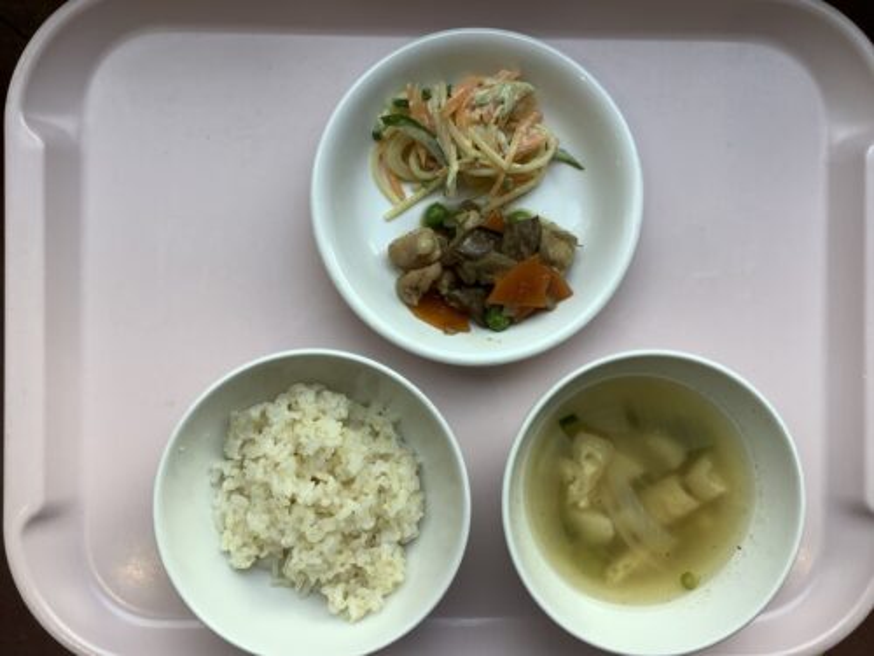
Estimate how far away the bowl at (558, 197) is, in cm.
34.5
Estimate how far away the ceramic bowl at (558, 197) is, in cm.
34.5
